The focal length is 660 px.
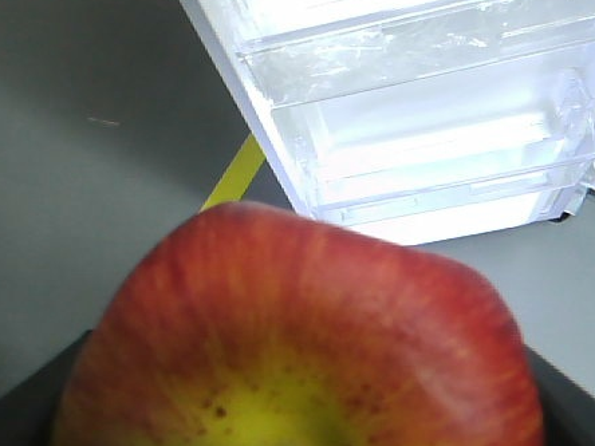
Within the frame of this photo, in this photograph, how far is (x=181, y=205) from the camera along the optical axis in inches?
49.09

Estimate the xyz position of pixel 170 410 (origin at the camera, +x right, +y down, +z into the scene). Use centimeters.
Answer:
(-1.6, 2.4, 8.5)

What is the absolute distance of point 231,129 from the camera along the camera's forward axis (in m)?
1.29

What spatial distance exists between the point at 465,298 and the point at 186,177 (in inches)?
47.27

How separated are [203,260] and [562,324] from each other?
105.4 cm

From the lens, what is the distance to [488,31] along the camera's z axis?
0.40 meters

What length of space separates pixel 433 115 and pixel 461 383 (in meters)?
0.56

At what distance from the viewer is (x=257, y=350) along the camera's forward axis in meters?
0.09

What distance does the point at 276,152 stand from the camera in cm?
63.3

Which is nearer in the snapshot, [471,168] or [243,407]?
[243,407]

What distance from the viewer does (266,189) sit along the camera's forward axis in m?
1.21

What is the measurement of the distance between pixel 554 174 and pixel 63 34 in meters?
1.16

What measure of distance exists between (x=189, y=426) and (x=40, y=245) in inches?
50.22

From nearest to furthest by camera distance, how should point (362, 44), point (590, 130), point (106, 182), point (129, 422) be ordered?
1. point (129, 422)
2. point (362, 44)
3. point (590, 130)
4. point (106, 182)

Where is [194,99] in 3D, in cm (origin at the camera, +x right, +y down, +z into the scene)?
(-20.6, -24.9, 133.2)

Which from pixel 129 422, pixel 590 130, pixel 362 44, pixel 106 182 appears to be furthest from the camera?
pixel 106 182

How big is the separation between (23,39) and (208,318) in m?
1.57

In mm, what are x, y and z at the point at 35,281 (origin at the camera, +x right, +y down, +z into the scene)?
(-486, 109, 1242)

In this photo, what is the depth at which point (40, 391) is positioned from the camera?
0.304 feet

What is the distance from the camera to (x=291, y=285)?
3.46 inches

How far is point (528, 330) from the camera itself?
1.07 metres

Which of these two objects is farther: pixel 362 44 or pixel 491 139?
pixel 491 139

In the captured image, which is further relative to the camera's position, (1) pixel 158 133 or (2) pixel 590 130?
(1) pixel 158 133
